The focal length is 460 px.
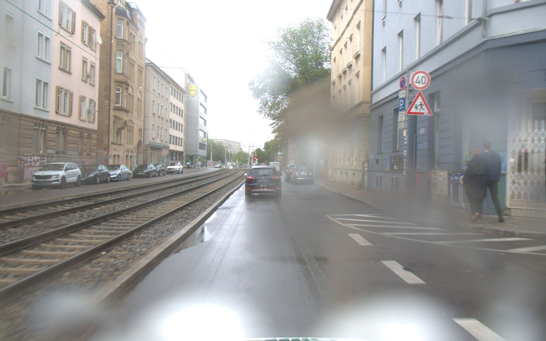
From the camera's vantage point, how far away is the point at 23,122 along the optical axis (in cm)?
3093

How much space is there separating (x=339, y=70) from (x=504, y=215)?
2991 centimetres

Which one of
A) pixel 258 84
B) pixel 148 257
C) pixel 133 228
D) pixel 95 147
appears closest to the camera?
pixel 148 257

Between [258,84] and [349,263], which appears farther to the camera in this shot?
[258,84]

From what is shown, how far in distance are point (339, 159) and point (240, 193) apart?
1706 centimetres

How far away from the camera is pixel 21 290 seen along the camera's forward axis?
5177 mm

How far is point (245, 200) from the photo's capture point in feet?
70.2

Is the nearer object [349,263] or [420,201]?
[349,263]

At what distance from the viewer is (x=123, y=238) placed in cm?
897

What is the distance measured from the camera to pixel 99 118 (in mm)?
48622

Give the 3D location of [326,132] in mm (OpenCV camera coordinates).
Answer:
(5285, -3623, 50062)

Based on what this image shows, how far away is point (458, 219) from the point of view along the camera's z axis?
461 inches

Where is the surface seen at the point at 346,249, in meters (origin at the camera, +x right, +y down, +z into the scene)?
(1.30, 1.46, 8.63)

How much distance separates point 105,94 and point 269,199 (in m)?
33.9

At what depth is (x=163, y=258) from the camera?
787 centimetres

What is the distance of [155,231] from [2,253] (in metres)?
3.50

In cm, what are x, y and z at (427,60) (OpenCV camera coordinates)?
(586, -399, 1794)

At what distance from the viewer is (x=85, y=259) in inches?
280

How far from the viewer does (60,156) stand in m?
37.0

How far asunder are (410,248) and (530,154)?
257 inches

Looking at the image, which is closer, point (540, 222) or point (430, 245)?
point (430, 245)

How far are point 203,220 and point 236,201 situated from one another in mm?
6298

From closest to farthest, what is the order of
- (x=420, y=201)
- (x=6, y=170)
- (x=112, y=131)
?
(x=420, y=201) < (x=6, y=170) < (x=112, y=131)
